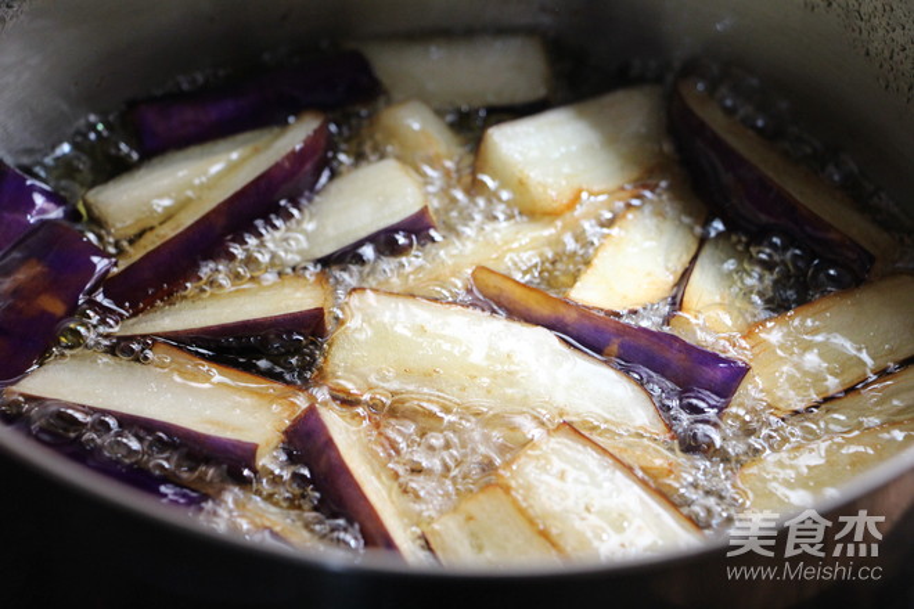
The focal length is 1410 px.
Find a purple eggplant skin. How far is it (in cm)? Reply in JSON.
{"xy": [616, 337], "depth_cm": 26.6}
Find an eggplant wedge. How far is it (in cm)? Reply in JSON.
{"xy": [475, 361], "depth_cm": 25.9}
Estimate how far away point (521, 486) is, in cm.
23.6
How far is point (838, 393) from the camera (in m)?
0.267
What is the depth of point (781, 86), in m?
0.320
